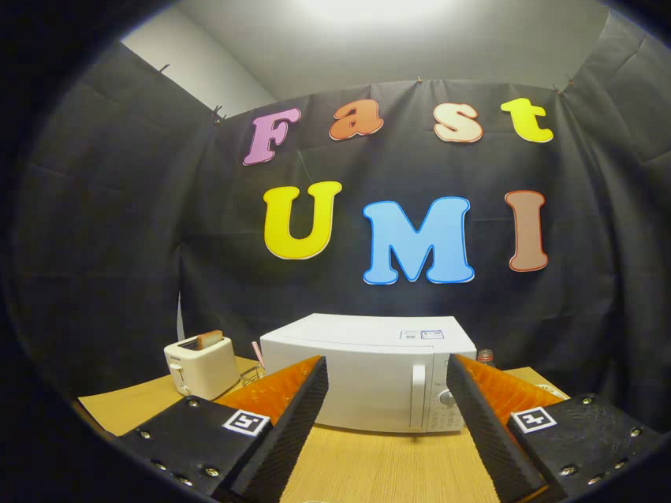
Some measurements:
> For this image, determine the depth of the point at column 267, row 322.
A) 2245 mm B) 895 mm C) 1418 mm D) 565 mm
B
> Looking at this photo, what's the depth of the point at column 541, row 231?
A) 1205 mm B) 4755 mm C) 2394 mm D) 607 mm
D
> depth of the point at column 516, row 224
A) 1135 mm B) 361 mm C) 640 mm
C
